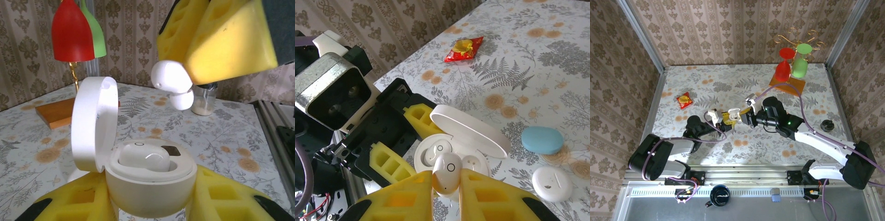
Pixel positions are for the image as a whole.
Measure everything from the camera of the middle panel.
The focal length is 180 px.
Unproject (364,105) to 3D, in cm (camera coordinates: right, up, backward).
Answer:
(-7.4, 0.5, -16.7)

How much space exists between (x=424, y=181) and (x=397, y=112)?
0.328 feet

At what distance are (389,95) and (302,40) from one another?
80 mm

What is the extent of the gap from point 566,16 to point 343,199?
0.676m

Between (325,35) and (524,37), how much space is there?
1.534ft

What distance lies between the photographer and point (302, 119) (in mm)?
218

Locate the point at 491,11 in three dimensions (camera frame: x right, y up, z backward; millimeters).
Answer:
(160, 331, -598)

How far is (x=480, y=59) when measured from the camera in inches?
18.76

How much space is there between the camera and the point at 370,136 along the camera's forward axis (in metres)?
0.158

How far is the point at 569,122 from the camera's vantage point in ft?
0.995

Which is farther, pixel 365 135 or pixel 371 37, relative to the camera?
pixel 371 37

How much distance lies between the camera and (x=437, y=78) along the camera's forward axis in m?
0.492

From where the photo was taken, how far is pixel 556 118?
316mm

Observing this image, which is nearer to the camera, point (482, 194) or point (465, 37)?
point (482, 194)

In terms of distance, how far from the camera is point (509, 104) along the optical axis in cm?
36.6

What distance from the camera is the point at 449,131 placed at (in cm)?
14.0

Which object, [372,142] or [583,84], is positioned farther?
[583,84]
